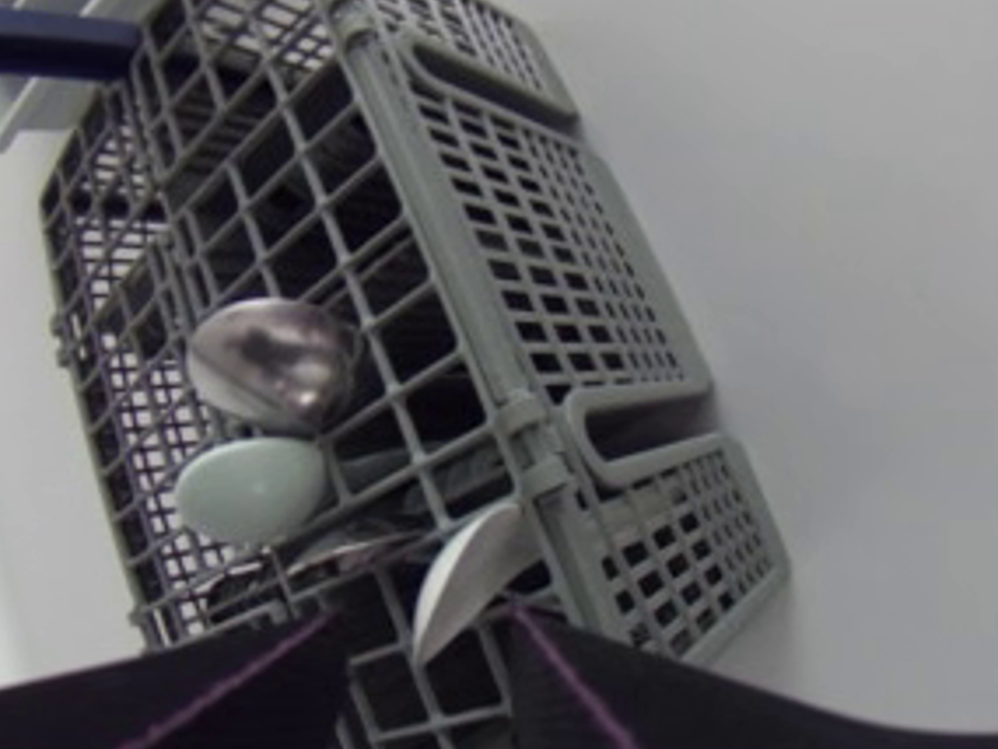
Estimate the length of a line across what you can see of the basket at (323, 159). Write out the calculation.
Physical span ≈ 18.0 cm
Opposite edges: (105, 496), (628, 218)
Span in pixels = √((628 − 105)² + (496 − 218)²) = 592 px
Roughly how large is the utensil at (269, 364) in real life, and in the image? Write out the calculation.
Physical span ≈ 3.3 cm
Opposite edges: (187, 354), (350, 375)
Span in pixels = √((350 − 187)² + (375 − 354)²) = 164 px
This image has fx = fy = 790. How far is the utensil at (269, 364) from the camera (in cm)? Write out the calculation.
Depth = focal length × physical span ÷ span in pixels = 790 × 3.3 ÷ 164 = 15.9 cm
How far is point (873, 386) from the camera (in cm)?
20.4
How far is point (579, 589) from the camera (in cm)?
14.0
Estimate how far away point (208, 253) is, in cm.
18.5
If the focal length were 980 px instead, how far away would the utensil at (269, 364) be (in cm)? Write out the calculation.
Depth = focal length × physical span ÷ span in pixels = 980 × 3.3 ÷ 164 = 19.7 cm
